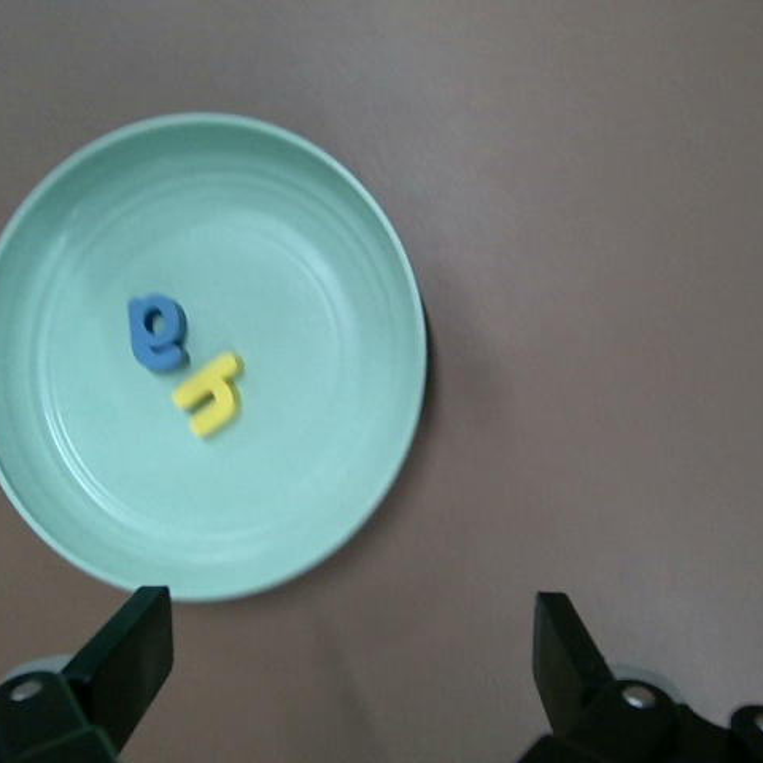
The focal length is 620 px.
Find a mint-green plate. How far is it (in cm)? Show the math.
Position in the image: (355, 269)
Edges: (197, 115), (197, 601)
Span in the image = 601 − 115 = 486 px
Actual span ≈ 20.0 cm
Distance = focal length × actual span ÷ span in the image = 620 × 20.0 ÷ 486 = 25.5 cm
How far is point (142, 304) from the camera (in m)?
0.27
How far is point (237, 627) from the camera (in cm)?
27.4
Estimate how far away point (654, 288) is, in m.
0.25
